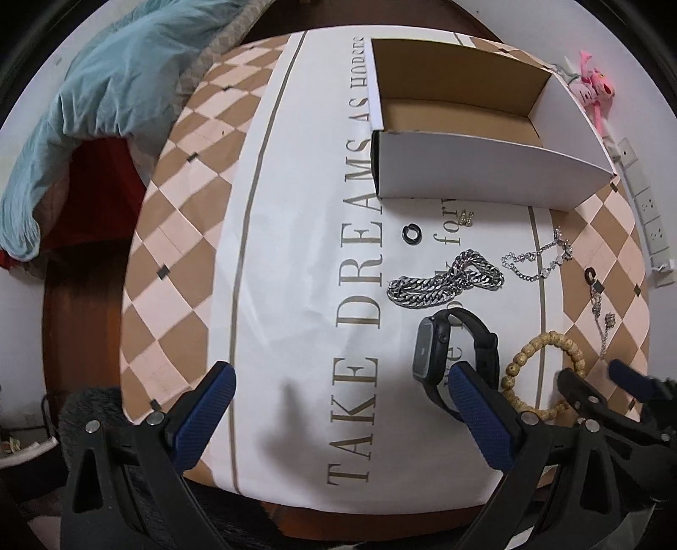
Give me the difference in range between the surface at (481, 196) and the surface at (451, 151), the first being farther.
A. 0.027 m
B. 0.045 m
B
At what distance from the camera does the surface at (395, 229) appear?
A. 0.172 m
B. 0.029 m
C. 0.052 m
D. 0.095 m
A
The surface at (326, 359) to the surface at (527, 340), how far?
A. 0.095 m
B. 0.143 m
B
